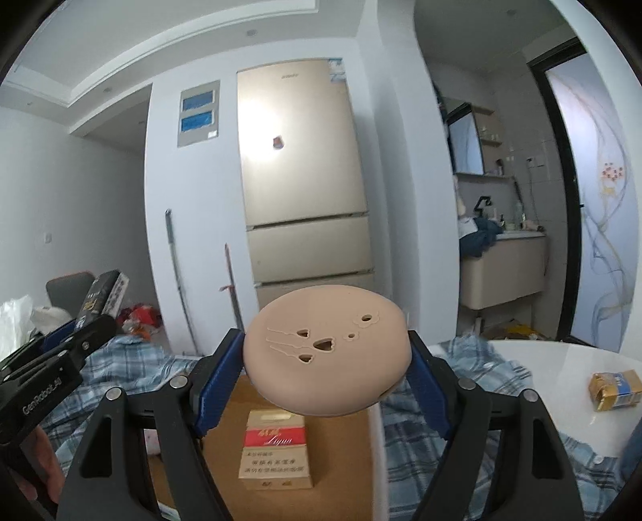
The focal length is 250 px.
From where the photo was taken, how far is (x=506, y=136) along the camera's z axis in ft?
4.651

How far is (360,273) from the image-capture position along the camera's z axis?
1.060m

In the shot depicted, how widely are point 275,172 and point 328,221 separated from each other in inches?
12.21

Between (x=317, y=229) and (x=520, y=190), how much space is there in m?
1.760

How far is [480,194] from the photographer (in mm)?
1506

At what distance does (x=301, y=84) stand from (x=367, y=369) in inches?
47.97

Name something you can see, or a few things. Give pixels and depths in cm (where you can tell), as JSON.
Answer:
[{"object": "white round table", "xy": [561, 368]}, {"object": "box", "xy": [232, 453], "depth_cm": 17.7}]

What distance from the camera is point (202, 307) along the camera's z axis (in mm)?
1586

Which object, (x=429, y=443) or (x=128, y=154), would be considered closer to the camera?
(x=429, y=443)

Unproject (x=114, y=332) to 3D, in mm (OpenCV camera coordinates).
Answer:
(-157, 50, 134)

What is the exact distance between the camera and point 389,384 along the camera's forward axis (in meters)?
0.085

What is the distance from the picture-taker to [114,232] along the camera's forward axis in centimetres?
225.1

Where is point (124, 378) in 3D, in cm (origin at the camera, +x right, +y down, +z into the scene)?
(-30.7, 17.4, 26.4)

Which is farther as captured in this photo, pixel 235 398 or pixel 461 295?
pixel 461 295

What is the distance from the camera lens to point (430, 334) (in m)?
1.219

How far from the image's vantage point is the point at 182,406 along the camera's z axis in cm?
6.3

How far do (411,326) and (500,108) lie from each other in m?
2.010

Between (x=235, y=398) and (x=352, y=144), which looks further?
(x=352, y=144)
